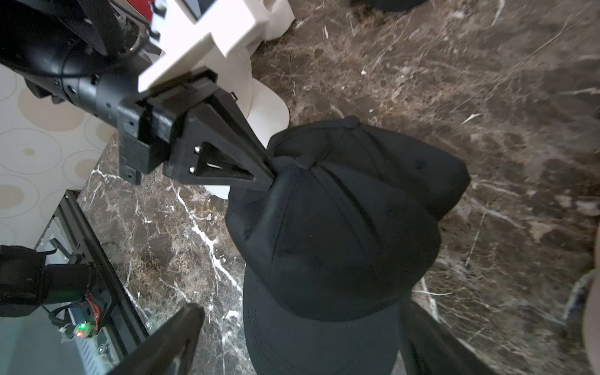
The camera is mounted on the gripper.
how far apart the point at column 478, row 64 and the point at column 503, row 104
(in centimetres)
~5.2 centimeters
please estimate depth for the point at column 94, row 142
(in centimetres)
~59.5 centimeters
How far back from the lens is the point at column 254, row 73 in centimetres?
~38.4 centimeters
Next, the distance between the point at column 254, row 73 and the point at column 94, row 142. (in centimetres)
~53.2 centimeters
How far off is the point at column 248, row 295 from whoever took this picture in centimetres?
~26.2 centimeters
Tell me how far into the scene the point at column 487, row 199 sits, measured from the camera. (in centimetres)
~20.0 centimeters
